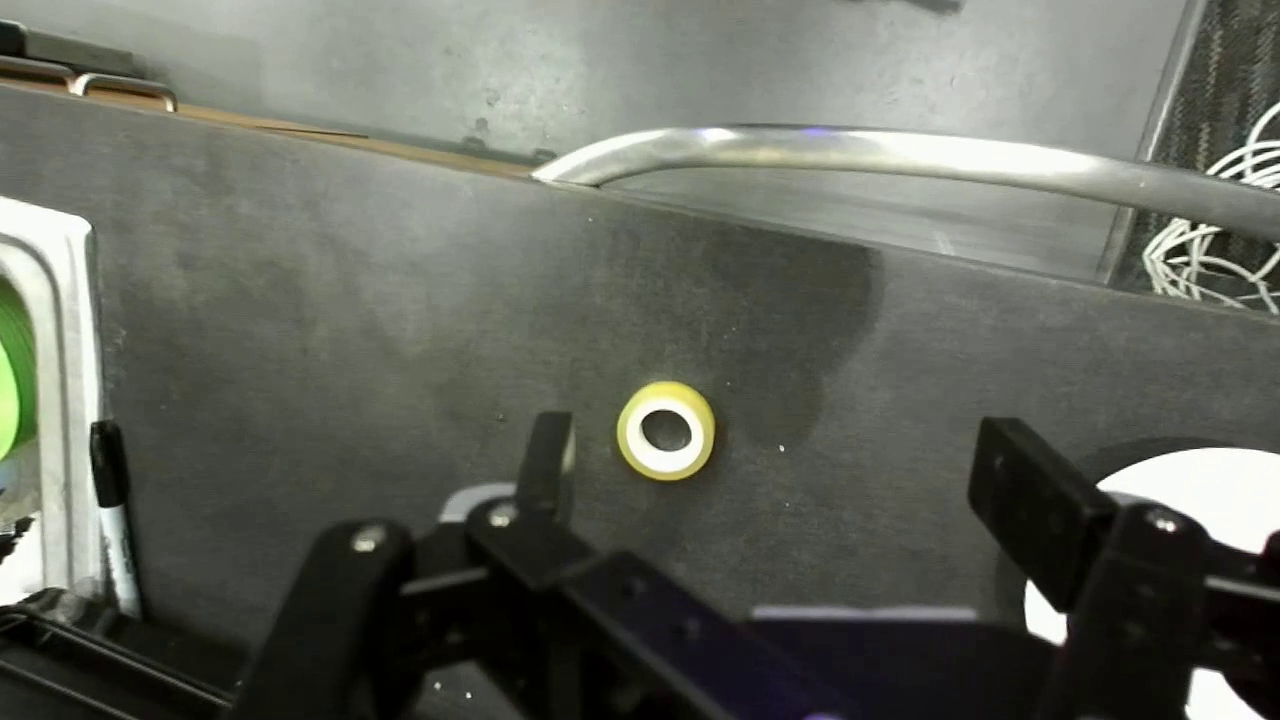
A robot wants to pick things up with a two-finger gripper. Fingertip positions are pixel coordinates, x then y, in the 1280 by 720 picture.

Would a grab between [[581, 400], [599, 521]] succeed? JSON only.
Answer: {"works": false, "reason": "misses"}

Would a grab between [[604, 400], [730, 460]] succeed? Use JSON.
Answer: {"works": true}

